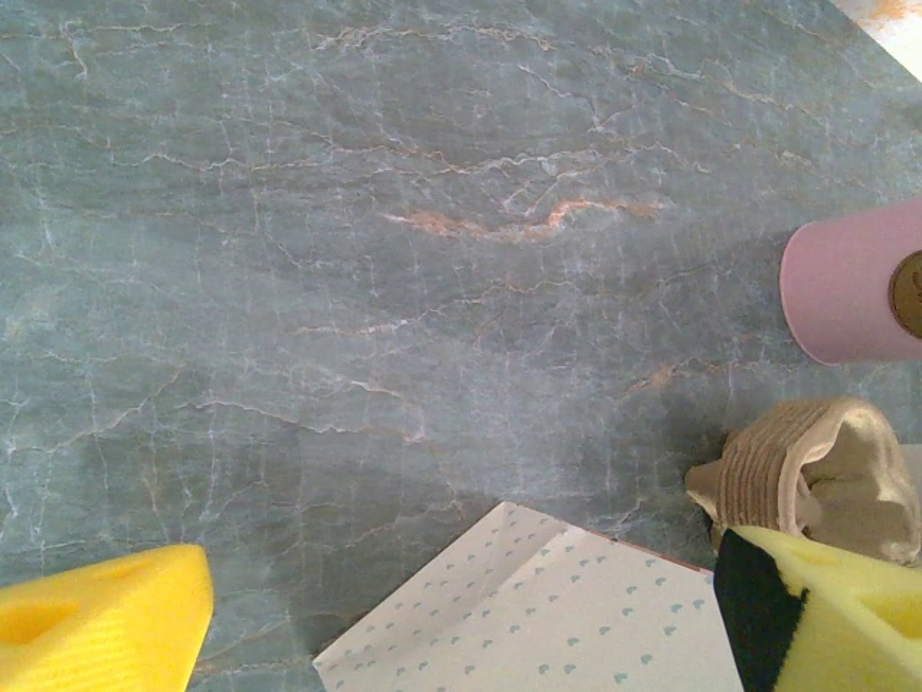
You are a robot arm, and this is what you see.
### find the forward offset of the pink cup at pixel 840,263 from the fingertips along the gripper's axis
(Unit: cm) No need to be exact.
roughly 28 centimeters

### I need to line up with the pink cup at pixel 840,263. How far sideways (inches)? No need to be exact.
9 inches right

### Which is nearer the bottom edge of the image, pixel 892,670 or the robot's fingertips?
pixel 892,670

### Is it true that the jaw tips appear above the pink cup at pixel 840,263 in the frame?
no

